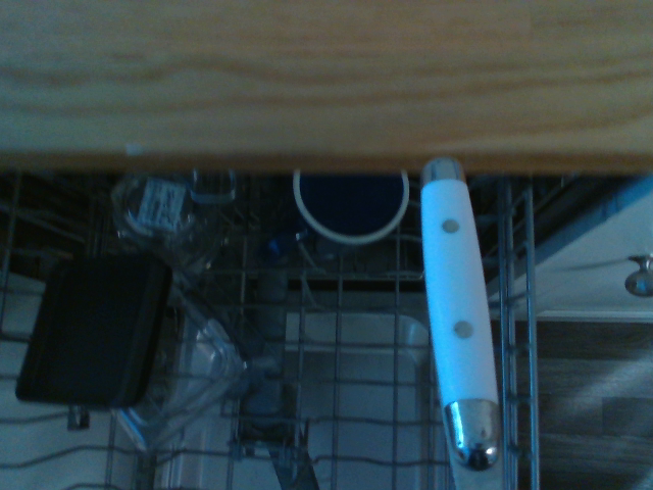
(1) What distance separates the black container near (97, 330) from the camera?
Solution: The black container near (97, 330) sits about 40.4 centimeters away.
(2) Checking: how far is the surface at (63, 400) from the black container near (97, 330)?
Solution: roughly 4.7 centimeters
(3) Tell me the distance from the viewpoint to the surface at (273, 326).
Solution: Around 52.4 centimeters.
